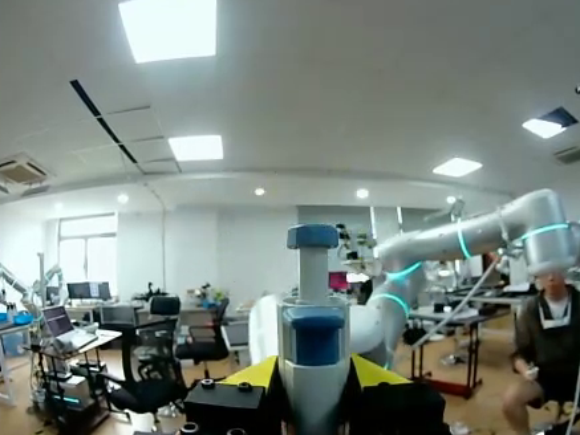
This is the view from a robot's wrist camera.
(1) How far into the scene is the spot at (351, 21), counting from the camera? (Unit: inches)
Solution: 57.6 inches
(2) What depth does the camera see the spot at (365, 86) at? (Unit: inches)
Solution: 86.2 inches
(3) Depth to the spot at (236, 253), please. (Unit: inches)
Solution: 203.7 inches
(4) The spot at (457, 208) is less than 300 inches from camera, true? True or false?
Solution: true
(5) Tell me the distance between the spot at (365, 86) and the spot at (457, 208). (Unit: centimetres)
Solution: 335.7 centimetres
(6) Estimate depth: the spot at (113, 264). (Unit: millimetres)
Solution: 4729 millimetres
